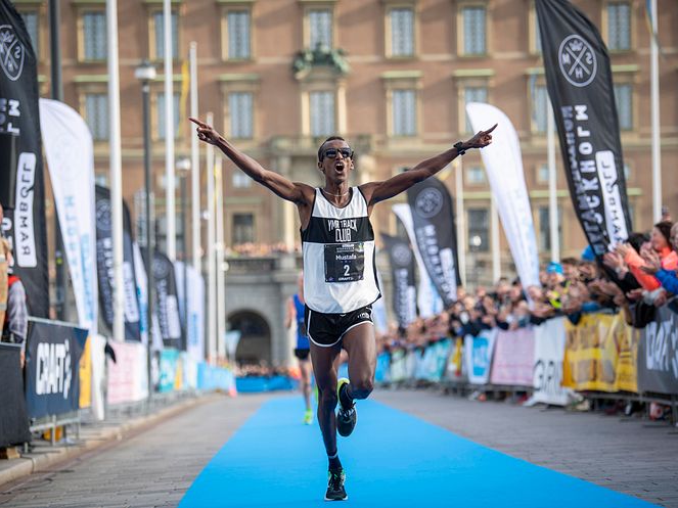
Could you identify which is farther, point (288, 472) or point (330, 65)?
point (330, 65)

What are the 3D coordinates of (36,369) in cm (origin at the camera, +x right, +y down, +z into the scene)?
(-326, 124, 1422)

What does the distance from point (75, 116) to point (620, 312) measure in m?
8.45

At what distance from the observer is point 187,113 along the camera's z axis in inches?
3056

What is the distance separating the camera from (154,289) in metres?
41.2

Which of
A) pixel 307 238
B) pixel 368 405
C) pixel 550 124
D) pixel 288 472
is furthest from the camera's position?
pixel 550 124

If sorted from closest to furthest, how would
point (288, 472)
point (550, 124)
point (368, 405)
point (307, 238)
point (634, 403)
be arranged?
1. point (307, 238)
2. point (288, 472)
3. point (634, 403)
4. point (368, 405)
5. point (550, 124)

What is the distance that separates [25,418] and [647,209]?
69.9 m

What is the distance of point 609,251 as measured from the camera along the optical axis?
664 inches

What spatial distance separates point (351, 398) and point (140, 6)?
73.6 m

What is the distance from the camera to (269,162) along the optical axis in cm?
7847

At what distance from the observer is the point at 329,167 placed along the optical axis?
30.5 ft

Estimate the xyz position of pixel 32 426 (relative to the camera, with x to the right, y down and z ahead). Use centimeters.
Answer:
(-329, 185, 1416)

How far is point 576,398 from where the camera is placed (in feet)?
67.7

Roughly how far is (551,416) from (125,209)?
16.1 m

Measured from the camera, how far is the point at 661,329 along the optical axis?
15585 mm

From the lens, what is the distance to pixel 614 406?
18.6 meters

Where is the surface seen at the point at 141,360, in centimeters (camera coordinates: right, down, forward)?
(-401, 216, 2682)

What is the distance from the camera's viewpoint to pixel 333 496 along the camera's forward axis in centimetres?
892

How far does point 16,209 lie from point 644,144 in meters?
68.0

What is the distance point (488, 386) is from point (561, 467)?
17.1 m

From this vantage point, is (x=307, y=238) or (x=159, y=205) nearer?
(x=307, y=238)
